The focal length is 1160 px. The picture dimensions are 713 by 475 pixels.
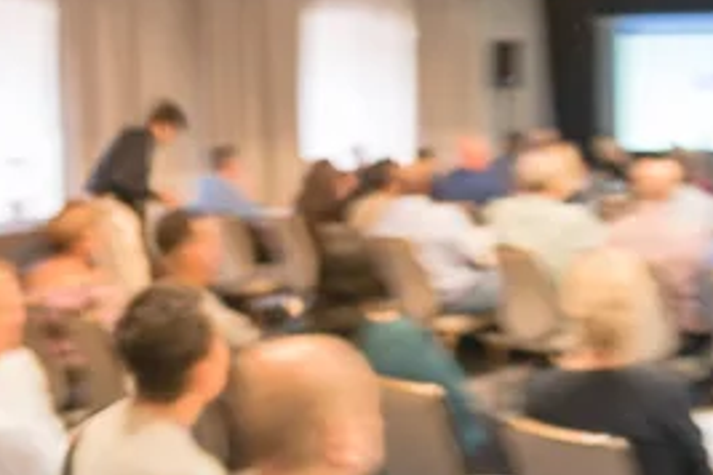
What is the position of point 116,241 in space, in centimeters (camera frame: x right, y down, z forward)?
(-122, 1, 608)

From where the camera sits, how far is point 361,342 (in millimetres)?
3478

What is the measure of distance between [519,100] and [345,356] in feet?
42.8

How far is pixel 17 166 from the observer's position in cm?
901

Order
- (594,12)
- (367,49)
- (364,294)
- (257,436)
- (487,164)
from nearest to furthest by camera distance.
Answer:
(257,436)
(364,294)
(487,164)
(367,49)
(594,12)

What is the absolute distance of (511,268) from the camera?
5.94 m

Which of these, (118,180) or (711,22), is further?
(711,22)

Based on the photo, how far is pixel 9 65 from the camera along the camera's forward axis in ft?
29.3

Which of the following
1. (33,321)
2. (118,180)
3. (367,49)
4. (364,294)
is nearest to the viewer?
(364,294)

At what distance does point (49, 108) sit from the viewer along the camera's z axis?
30.2ft

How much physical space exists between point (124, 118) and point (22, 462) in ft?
23.0

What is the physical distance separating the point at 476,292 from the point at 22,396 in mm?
3820

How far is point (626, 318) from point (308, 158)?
8794 millimetres

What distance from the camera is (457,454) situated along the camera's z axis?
3.00m

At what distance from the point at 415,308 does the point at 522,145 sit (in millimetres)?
5241

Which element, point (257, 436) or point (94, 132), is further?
point (94, 132)

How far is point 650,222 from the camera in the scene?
18.6ft

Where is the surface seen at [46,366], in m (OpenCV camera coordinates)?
(-1.10, 0.45, 4.29)

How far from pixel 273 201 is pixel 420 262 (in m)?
4.75

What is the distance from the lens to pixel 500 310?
6.21 meters

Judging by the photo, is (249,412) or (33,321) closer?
(249,412)

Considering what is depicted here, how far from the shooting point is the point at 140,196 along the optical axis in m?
7.62

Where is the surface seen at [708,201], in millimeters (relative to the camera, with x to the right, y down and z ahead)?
(2153, -217, 6964)
